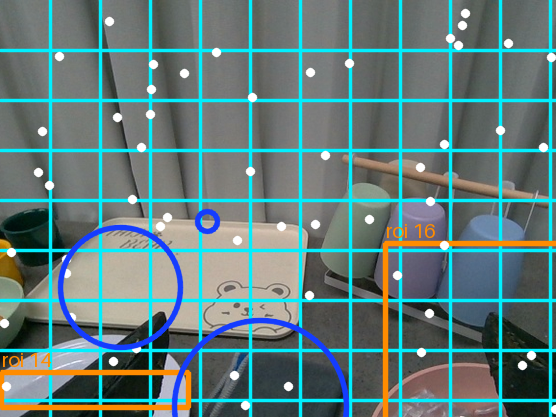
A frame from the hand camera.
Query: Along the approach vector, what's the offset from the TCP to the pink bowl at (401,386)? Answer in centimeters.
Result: 12.2
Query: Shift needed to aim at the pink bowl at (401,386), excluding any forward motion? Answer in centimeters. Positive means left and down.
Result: [-8.1, +17.9]
